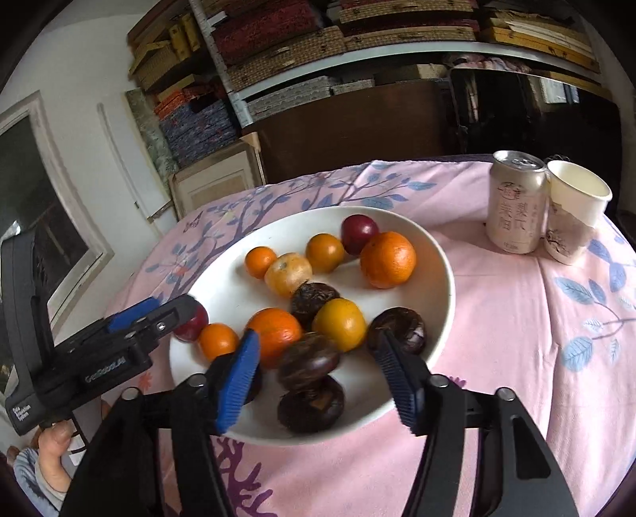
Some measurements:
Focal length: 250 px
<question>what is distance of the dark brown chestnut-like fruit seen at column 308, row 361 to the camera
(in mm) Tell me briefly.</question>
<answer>125 mm.</answer>
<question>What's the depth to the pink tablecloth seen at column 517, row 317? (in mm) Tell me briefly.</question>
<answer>145 mm.</answer>
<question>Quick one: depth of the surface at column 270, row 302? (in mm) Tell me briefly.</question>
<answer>Around 241 mm.</answer>
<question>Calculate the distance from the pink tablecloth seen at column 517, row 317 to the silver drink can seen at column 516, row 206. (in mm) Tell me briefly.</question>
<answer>98 mm or so.</answer>
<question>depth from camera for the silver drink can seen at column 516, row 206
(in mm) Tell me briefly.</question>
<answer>It's about 161 mm away.</answer>
